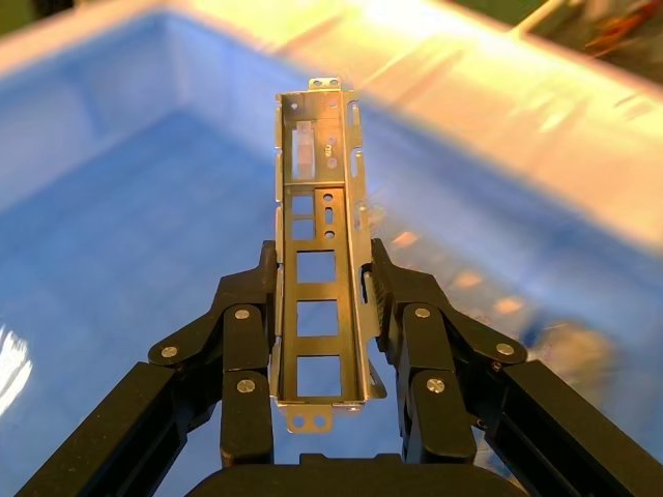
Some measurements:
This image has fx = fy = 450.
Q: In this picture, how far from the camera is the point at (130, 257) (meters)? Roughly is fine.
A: 0.27 m
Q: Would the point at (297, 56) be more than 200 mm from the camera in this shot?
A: yes
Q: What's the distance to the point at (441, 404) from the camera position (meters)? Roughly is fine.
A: 0.09 m
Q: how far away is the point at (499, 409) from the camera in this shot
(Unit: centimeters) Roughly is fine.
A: 11 cm
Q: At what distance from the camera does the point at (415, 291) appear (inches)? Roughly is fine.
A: 5 in
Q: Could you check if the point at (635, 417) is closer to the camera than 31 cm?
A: yes
